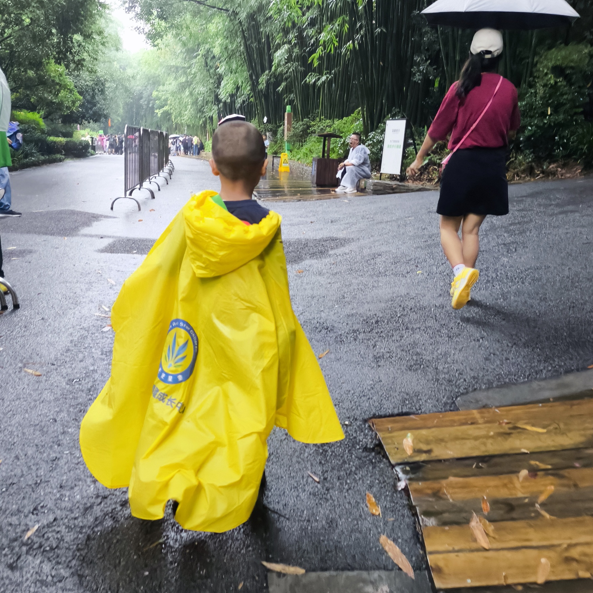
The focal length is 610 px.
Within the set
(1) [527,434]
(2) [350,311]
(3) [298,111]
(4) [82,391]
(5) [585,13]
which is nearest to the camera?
(1) [527,434]

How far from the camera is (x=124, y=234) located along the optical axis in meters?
7.75

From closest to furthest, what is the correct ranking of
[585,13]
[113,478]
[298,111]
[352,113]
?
[113,478]
[585,13]
[352,113]
[298,111]

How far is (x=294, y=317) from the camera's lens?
204cm

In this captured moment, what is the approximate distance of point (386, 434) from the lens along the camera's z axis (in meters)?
2.70

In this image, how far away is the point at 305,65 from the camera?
805 inches

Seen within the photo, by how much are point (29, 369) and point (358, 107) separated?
15.6 metres

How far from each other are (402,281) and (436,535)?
11.0 feet

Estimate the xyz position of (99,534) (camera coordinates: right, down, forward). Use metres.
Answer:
(-0.67, 0.80, 2.06)

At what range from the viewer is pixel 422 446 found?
258 centimetres

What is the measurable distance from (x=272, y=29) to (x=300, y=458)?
69.4 ft

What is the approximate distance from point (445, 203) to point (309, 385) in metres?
2.68

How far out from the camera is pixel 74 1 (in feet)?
64.7

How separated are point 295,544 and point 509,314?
108 inches

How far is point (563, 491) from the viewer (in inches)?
88.2

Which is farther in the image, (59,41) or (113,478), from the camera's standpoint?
(59,41)

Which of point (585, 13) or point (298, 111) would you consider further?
point (298, 111)

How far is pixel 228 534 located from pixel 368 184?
11.4 m

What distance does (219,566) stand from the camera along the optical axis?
1922 mm

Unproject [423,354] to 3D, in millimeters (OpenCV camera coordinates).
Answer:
(750, 344, 3586)

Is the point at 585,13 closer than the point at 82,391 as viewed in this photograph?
No

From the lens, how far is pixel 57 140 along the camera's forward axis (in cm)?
3209

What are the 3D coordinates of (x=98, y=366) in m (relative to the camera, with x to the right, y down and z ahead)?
(-1.13, 0.40, 3.47)
